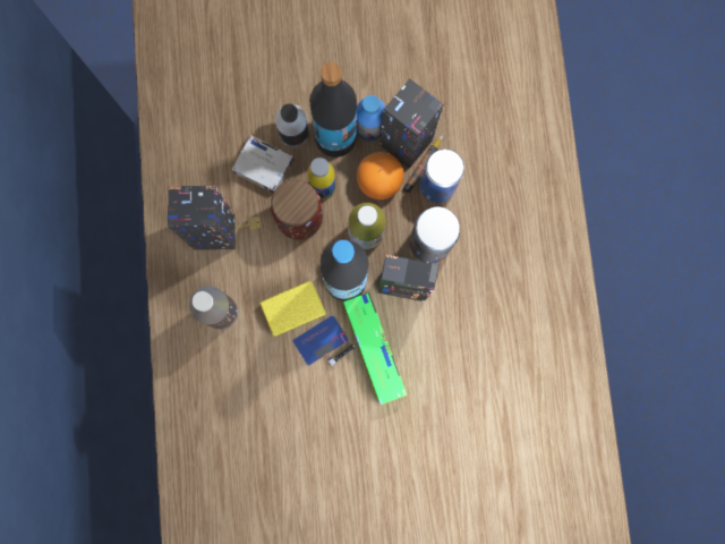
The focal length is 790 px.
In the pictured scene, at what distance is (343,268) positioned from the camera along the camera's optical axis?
1.165m

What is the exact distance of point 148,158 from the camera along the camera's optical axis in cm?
143.7

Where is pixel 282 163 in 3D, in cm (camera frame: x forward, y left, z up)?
(141.0, 14.3, 19.4)

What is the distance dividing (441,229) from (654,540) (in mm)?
1229

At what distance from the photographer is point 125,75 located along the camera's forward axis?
219.9 cm

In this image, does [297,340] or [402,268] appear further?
[297,340]

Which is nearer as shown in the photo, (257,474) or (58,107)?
(257,474)

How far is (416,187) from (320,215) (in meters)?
0.200

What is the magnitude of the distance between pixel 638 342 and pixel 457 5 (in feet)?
3.557

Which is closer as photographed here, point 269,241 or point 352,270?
point 352,270

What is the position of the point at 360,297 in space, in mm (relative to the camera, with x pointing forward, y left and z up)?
(1363, 3, -44)

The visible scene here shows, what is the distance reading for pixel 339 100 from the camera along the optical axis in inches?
47.93

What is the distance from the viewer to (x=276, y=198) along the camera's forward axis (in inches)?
51.45

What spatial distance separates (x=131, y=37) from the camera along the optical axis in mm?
2216

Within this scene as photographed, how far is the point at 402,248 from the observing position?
1.417m

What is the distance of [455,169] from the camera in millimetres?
1314

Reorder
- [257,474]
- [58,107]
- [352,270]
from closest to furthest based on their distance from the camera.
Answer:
[352,270] < [257,474] < [58,107]

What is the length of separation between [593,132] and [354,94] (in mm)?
1147

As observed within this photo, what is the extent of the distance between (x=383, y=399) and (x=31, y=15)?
3.178 ft

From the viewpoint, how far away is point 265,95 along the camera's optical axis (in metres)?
1.457

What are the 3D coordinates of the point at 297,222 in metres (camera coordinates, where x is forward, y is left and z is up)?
(1.301, 0.108, 0.082)

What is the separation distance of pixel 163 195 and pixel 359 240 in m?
0.378

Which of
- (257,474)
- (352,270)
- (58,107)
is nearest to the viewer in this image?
(352,270)
